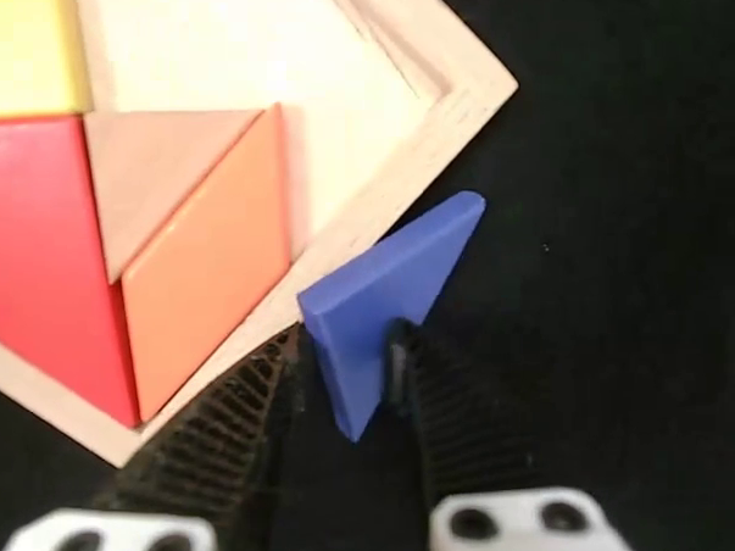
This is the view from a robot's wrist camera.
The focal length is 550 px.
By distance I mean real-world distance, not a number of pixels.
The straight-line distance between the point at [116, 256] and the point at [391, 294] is 6.0 cm.
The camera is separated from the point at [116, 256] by 11.8 cm.
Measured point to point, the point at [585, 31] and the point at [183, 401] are 12.1 cm apart.
